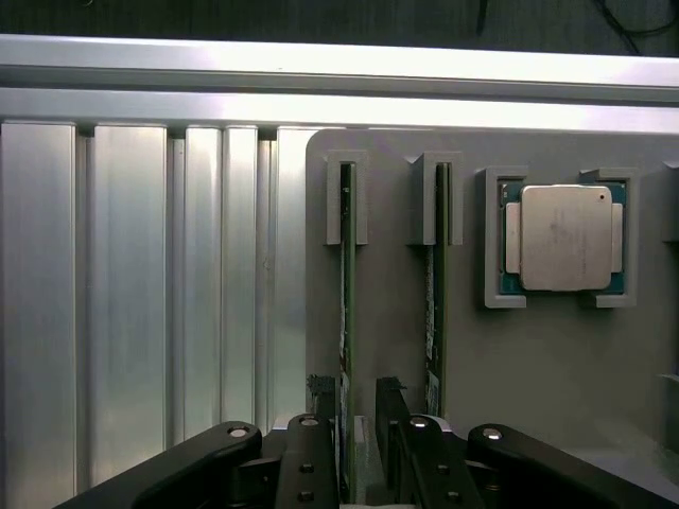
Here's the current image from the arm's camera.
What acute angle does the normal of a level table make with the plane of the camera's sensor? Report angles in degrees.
Approximately 88°.
